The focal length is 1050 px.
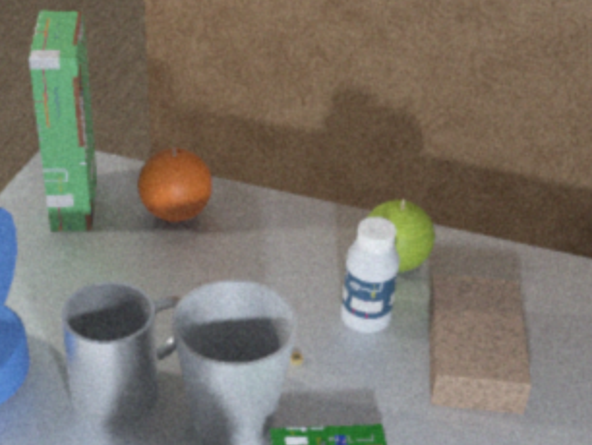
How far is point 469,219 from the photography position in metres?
1.338

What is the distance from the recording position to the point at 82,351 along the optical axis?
740 mm

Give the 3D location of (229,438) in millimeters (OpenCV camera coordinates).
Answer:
(-49, 159, 765)

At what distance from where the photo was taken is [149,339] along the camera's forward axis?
2.481 ft

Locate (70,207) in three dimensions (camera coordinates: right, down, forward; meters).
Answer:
(-0.205, -0.013, 0.949)

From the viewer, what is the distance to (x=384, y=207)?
3.036 feet

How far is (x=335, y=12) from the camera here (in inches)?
48.18

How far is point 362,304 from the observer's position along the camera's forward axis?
33.94 inches

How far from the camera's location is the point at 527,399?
805mm

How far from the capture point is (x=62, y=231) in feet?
3.162

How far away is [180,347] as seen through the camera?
718 mm
